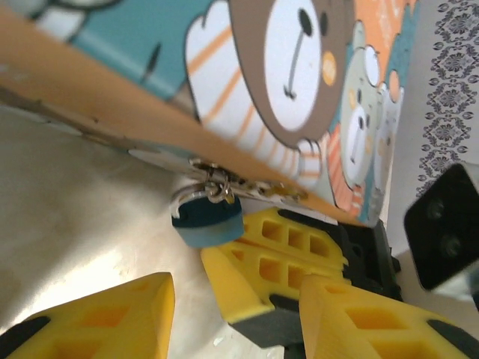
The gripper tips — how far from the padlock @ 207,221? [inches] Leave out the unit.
1.0
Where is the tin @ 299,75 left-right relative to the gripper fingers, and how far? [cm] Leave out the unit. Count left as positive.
-1.3
